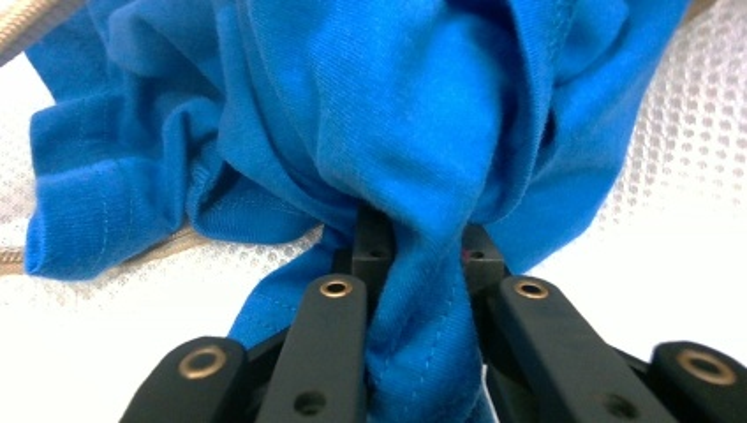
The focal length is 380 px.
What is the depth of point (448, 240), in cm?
7.6
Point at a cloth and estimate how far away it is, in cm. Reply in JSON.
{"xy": [397, 133], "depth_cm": 7.4}
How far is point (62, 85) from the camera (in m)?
0.150
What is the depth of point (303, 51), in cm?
7.7
